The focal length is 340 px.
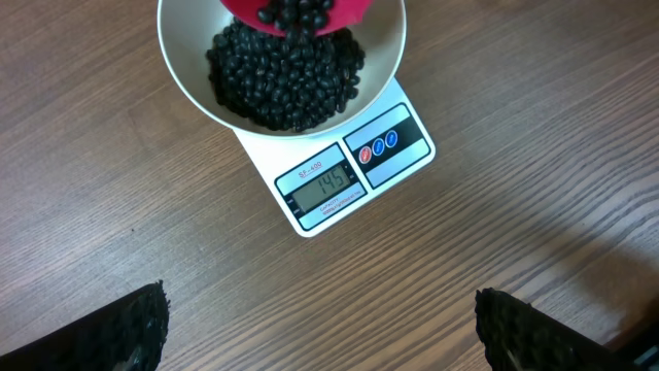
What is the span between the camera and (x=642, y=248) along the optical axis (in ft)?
1.124

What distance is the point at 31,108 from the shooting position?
1.015 ft

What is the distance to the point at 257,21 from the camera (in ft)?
0.712

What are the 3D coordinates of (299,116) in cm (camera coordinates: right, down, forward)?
(-2.5, -5.6, 27.0)

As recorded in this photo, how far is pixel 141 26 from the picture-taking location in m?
0.322

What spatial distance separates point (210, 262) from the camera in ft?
1.019

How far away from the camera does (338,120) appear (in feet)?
0.863

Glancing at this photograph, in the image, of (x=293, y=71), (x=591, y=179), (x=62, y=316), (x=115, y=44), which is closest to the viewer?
(x=293, y=71)

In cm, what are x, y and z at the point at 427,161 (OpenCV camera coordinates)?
(9.2, -2.4, 31.5)

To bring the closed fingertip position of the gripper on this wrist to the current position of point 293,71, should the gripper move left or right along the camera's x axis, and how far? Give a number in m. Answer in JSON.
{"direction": "left", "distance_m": 0.027}

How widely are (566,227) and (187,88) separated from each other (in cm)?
37.2

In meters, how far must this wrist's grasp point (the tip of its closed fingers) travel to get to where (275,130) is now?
0.202

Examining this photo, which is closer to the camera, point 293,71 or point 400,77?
point 293,71

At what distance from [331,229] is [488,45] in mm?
251

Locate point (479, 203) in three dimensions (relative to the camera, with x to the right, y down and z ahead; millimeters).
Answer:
(149, 17, 333)

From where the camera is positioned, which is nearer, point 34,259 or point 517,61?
point 34,259

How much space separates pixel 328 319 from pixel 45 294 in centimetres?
25.7

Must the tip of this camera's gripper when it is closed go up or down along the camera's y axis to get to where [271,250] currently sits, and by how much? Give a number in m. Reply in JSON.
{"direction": "down", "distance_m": 0.027}

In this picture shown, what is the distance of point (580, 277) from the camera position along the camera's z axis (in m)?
0.336

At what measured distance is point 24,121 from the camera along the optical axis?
30.8cm

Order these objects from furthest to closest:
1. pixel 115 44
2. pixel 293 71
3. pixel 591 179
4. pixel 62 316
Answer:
pixel 591 179
pixel 115 44
pixel 62 316
pixel 293 71

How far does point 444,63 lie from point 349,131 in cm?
13.0

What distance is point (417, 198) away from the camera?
0.329 m

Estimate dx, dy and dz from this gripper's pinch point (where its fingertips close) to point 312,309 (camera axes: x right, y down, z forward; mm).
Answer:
(-16, 82, 219)

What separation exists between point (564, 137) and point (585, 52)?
0.097 meters

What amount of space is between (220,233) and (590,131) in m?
0.391

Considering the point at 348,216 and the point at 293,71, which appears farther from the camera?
the point at 348,216
